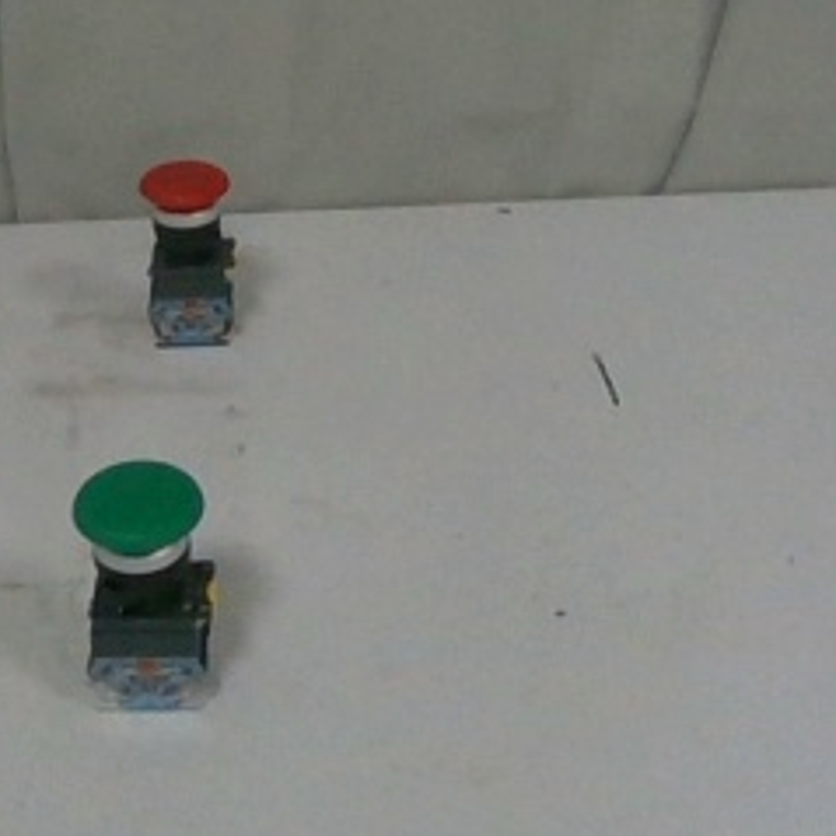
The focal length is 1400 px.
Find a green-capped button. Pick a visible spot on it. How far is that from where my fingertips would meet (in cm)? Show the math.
Where the fingertips would meet: pixel (345, 610), depth: about 10.0 cm
Green-capped button: pixel (138, 508), depth: about 40.0 cm
Ahead = object depth - fingertip depth = 40.0 - 10.0 = 30.0 cm
Right of the fingertips: about -3.6 cm
Down from the fingertips: about 3.8 cm
Straight-line distance = sqrt(ahead^2 + right^2 + down^2) = sqrt(30.0^2 + (-3.6)^2 + 3.8^2) = 30.5 cm
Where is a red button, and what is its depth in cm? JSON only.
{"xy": [183, 190], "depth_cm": 58.2}
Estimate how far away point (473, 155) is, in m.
0.700
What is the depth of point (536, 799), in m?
0.402
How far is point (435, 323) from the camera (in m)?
0.625
